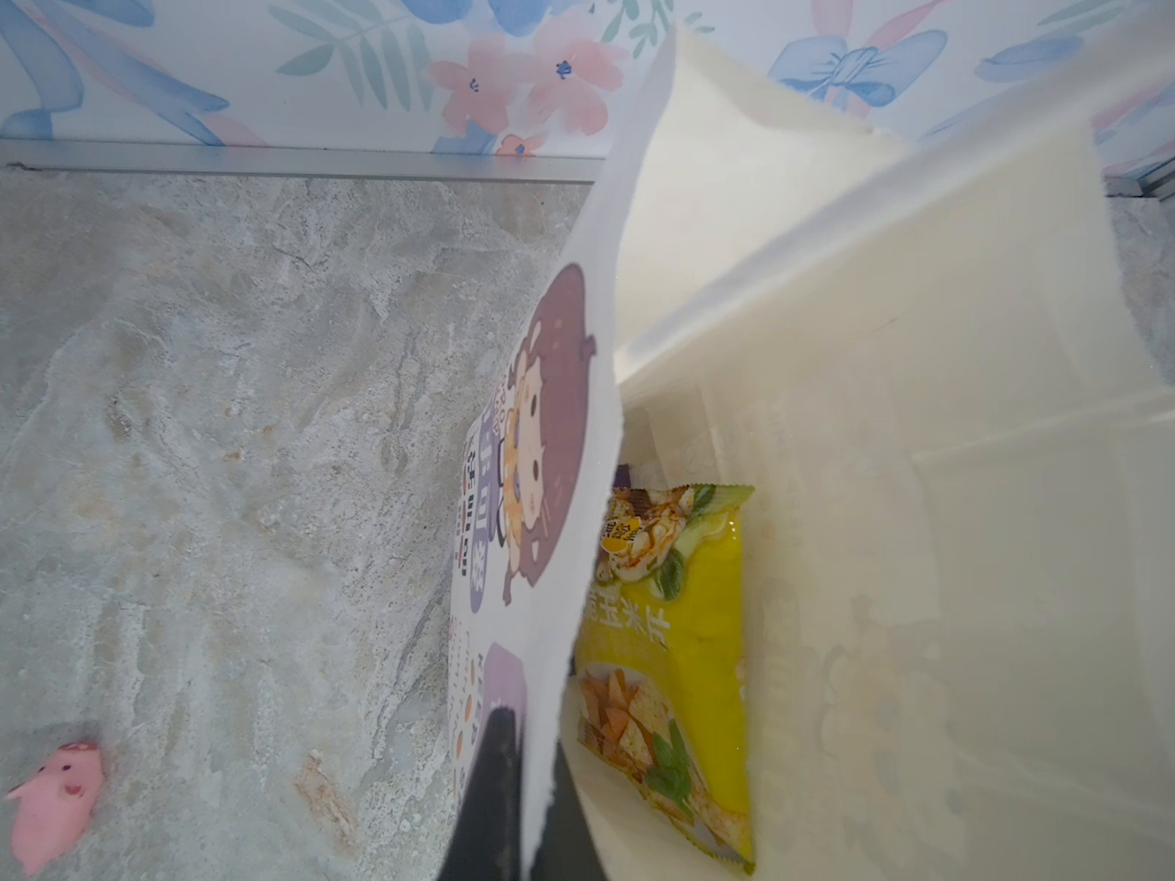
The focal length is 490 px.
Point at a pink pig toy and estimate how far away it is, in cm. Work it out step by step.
Position in the image: (56, 796)
Edges: (32, 777), (82, 834)
Apparent span = √((82 - 32)² + (834 - 777)²) = 76 px
Actual span ≈ 3.7 cm
Depth = focal length × actual span / apparent span = 490 × 3.7 / 76 = 23.9 cm
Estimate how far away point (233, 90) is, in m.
0.345
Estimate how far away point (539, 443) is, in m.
0.091
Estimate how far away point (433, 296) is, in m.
0.368
